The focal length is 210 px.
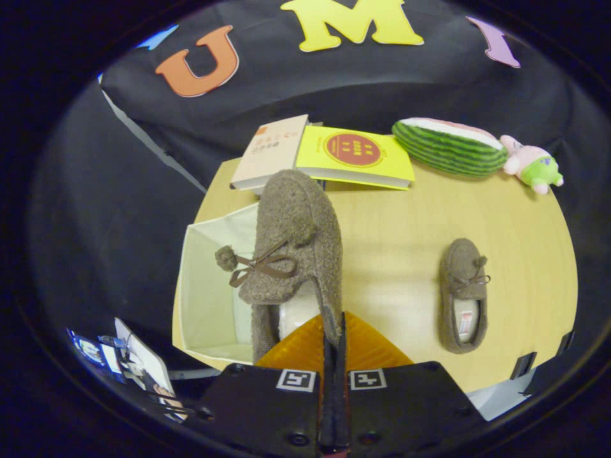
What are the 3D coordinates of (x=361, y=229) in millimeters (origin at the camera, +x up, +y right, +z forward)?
(-2, 121, 431)

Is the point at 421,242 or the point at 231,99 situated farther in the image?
the point at 231,99

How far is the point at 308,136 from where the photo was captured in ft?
1.57

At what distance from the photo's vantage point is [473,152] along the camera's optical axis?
295 millimetres

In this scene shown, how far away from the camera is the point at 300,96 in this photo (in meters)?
0.53

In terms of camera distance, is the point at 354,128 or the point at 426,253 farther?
the point at 354,128

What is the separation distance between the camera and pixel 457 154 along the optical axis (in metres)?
0.33

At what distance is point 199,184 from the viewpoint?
1.02m

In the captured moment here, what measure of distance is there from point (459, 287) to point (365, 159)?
1.199 ft

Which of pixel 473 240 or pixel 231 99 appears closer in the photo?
pixel 473 240

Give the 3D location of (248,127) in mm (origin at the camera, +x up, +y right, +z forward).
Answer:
(441, -231, 671)

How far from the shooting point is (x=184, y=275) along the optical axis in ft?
1.11

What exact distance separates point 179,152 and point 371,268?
1.03 m

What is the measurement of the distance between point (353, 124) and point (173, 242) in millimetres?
1071

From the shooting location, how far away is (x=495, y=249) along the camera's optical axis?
29.2 centimetres

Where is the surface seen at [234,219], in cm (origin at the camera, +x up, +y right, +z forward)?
(2.1, -13.4, 36.8)

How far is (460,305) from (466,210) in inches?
10.27

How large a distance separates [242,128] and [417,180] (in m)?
0.65

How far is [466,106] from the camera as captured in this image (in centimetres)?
39.1

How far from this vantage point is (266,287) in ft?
0.40

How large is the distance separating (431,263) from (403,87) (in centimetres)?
59.3

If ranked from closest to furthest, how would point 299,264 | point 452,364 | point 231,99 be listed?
point 299,264
point 452,364
point 231,99

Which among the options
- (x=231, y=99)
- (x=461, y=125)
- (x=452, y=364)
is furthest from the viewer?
(x=231, y=99)
